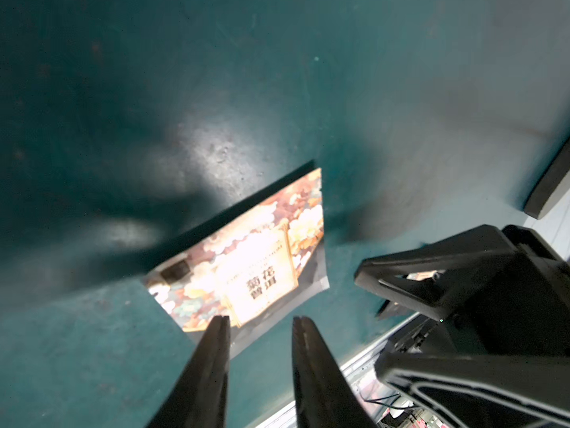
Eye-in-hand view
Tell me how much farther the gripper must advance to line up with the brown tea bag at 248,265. 32 mm.
